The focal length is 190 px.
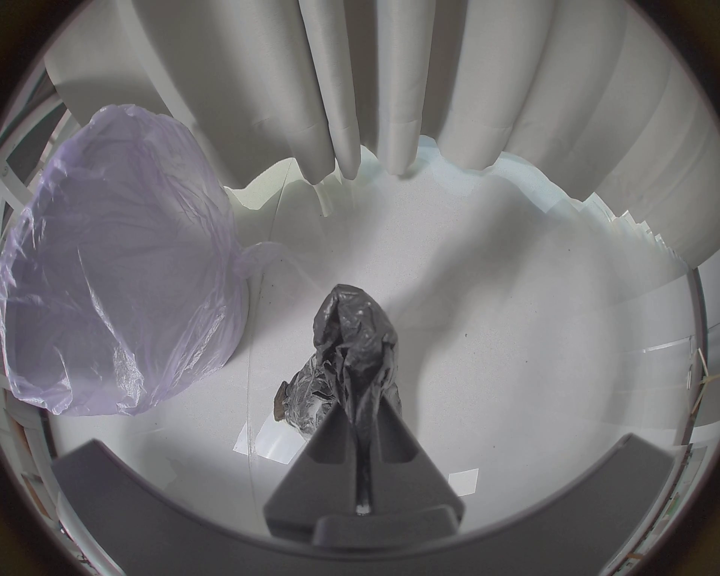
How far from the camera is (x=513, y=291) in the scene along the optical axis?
0.217m

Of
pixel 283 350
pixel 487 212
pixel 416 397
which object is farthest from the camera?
pixel 487 212

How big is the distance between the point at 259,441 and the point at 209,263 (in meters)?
0.207

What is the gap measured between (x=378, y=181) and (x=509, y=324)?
287 millimetres

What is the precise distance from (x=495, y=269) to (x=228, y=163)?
0.411m

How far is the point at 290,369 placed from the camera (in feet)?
0.690

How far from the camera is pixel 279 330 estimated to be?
22.8cm

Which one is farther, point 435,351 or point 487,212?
point 487,212

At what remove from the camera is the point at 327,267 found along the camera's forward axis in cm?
25.2

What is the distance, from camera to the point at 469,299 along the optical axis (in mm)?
220

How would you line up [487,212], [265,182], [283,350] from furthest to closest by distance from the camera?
[265,182] → [487,212] → [283,350]

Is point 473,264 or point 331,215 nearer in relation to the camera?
point 473,264

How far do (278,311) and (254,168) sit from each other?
0.782 feet

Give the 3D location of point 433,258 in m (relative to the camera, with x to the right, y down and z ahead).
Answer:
(0.096, -0.040, 0.242)

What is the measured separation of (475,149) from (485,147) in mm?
15

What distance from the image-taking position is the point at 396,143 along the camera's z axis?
198 mm

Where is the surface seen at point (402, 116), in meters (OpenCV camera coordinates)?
(0.047, -0.188, 0.164)

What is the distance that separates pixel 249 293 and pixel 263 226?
0.117 metres

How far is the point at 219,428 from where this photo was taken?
0.591ft

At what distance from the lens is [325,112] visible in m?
0.160

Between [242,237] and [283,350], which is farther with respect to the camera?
[242,237]

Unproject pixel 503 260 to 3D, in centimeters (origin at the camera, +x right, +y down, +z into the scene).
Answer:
(20.2, -4.0, 23.2)

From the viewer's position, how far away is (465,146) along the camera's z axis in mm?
216
